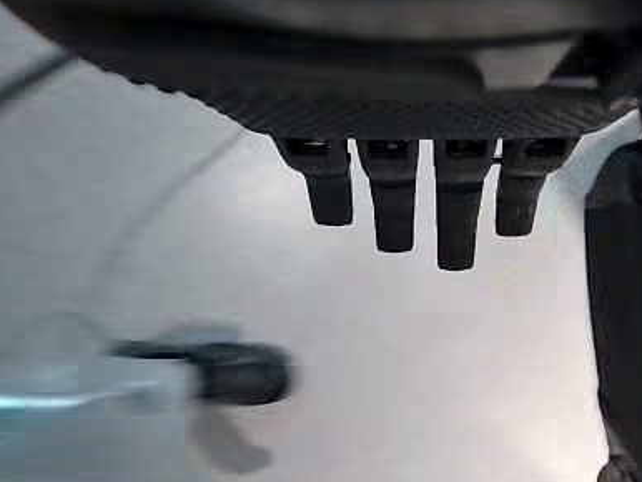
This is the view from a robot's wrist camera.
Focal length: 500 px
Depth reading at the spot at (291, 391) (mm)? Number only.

568

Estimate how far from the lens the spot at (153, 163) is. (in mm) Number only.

567

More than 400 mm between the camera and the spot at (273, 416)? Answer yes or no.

yes

